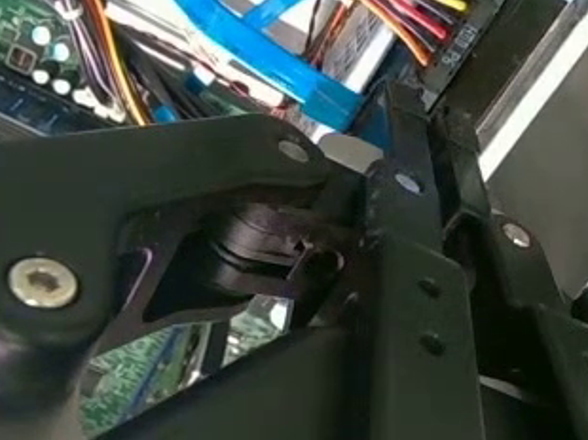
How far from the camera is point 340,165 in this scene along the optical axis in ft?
0.409

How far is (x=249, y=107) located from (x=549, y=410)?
223 mm

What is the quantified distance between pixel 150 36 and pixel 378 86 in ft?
0.424

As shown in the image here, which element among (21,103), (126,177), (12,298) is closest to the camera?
(12,298)

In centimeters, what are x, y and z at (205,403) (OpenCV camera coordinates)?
(-0.8, 1.8, 7.6)

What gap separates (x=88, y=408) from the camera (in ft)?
1.433

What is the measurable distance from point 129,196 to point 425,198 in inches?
1.98

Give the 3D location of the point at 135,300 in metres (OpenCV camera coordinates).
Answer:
(-0.021, 0.011, 0.103)

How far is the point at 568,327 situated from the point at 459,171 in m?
0.045

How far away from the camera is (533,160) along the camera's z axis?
0.303 m

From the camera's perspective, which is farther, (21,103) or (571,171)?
(21,103)

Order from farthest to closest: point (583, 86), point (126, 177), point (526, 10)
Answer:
point (583, 86)
point (526, 10)
point (126, 177)

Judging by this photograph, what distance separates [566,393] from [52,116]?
0.279m

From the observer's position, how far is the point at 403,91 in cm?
15.9

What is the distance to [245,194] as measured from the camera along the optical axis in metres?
0.105

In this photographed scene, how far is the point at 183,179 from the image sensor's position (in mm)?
97

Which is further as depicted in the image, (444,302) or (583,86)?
(583,86)

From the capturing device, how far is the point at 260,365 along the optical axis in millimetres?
83

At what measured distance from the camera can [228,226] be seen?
0.365 feet

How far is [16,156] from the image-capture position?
0.087 meters

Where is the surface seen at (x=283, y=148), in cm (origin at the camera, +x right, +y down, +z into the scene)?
(-0.1, -1.1, 11.4)

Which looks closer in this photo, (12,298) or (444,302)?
(12,298)
